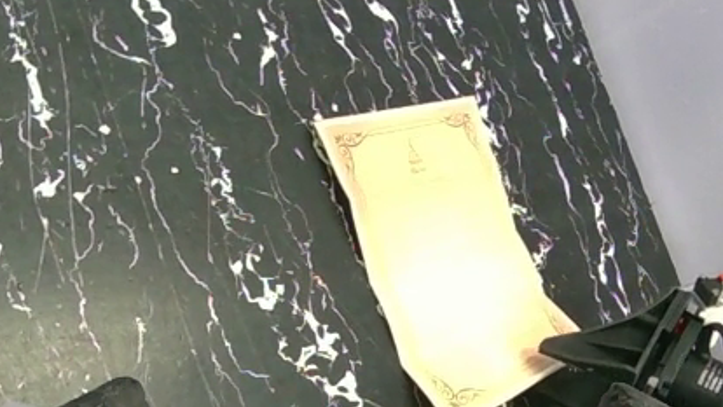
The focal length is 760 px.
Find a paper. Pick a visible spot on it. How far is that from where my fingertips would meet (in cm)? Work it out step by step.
Where the fingertips would meet: at (368, 389), depth: about 14.9 cm
Paper: at (474, 313), depth: about 62.8 cm
Forward = object depth - fingertip depth = 62.8 - 14.9 = 47.9 cm
Right of the fingertips: about 8.0 cm
Down from the fingertips: about -0.6 cm
Distance = sqrt(forward^2 + right^2 + down^2) = sqrt(47.9^2 + 8.0^2 + (-0.6)^2) = 48.6 cm
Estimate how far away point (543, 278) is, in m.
0.701
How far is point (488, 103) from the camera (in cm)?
71.5
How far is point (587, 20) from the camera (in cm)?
88.5
